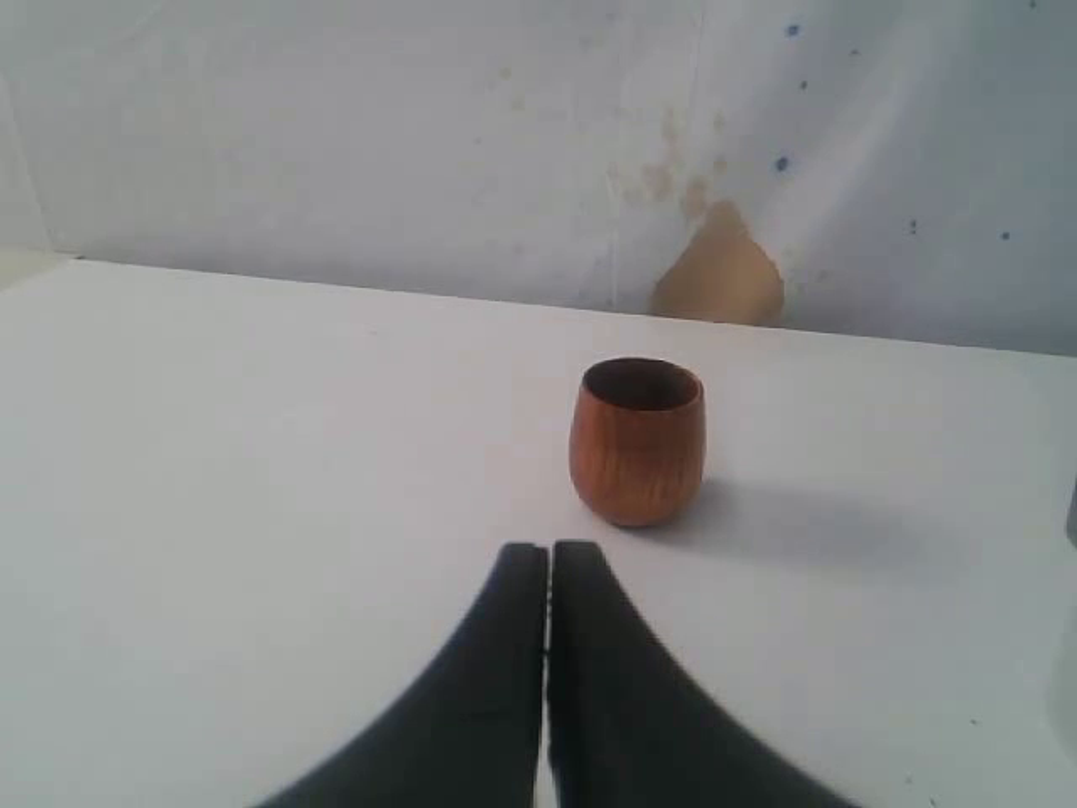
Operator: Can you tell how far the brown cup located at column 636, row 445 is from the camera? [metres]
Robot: 0.424
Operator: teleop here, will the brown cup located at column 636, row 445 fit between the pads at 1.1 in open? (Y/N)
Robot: N
